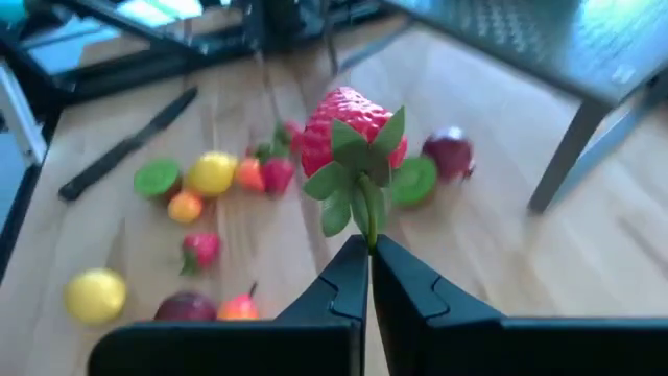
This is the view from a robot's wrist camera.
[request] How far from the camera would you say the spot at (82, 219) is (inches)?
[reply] Approx. 14.7 inches
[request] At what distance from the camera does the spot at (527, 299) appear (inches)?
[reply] Approx. 10.6 inches
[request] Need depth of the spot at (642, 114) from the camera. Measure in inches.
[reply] Approx. 14.0 inches
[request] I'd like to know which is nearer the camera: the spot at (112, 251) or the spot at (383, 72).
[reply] The spot at (112, 251)
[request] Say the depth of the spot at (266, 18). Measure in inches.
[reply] Approx. 19.4 inches
